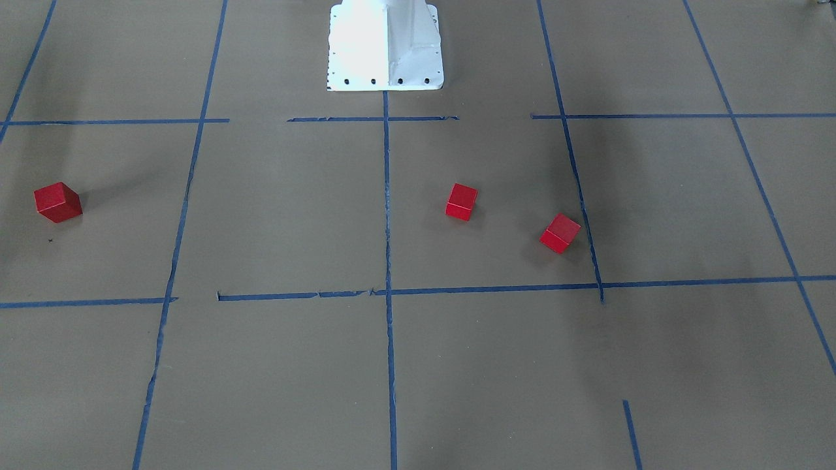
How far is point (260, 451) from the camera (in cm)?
72.2
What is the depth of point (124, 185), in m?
0.90
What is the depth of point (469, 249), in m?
0.88
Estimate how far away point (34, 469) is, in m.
0.70
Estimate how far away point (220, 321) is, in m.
0.80
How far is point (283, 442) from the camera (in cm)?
72.7
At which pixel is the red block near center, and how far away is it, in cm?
(461, 202), 86.2 cm
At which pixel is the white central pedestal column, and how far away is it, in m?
(373, 44), 1.002 m
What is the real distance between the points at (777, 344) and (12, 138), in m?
1.55
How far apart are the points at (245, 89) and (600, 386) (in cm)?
94.9
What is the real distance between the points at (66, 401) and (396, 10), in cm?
92.4
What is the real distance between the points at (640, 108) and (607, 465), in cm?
76.9
